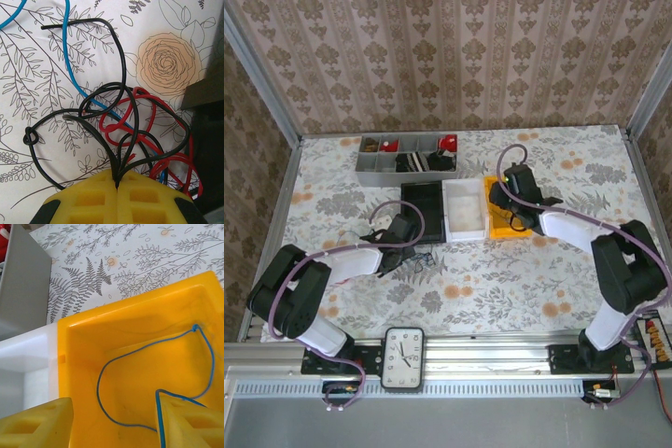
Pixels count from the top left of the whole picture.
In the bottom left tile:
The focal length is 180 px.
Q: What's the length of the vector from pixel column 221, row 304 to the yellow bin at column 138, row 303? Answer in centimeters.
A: approx. 5.1 cm
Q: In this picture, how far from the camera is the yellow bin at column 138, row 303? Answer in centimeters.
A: approx. 12.9 cm
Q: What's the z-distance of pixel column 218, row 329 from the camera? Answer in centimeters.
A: approx. 11.5 cm
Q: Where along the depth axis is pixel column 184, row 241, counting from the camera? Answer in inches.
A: approx. 8.7 in
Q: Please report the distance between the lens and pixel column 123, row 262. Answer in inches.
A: approx. 9.7 in
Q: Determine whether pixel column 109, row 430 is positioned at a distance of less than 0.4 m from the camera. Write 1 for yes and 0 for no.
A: 1
